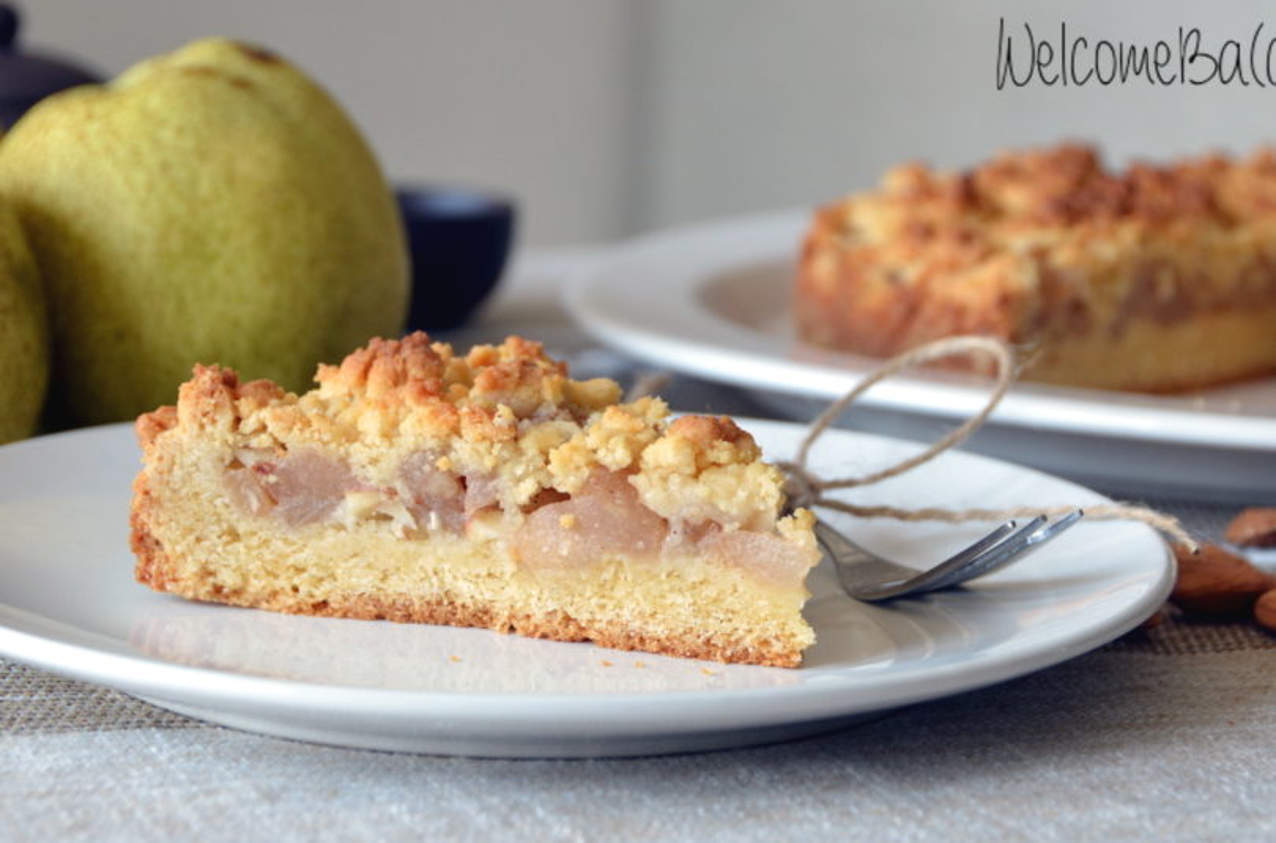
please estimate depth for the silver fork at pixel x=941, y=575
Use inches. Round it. 15 in.
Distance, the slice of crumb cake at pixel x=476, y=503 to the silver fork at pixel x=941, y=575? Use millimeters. 76 mm.
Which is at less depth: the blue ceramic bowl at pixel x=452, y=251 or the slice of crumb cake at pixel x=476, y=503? The slice of crumb cake.
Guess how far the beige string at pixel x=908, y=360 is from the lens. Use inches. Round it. 18 in.
